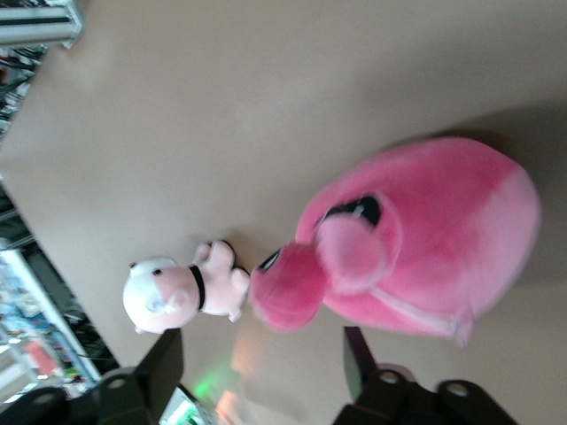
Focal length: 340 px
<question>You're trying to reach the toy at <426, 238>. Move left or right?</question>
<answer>Right</answer>
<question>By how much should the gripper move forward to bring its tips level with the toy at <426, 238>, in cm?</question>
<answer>3.7 cm</answer>
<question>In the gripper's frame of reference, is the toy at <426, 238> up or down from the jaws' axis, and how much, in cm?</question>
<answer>4.1 cm up</answer>
